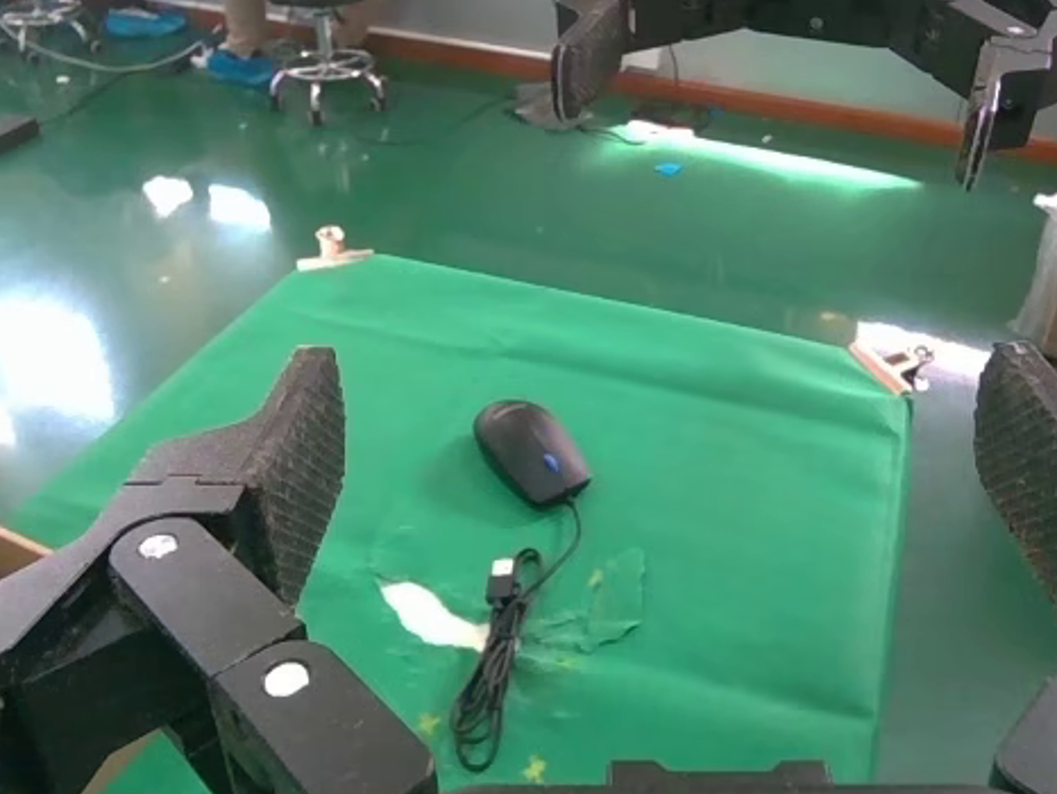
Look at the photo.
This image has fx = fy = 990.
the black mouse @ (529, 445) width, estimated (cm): 6.2
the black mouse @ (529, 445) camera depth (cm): 74.3
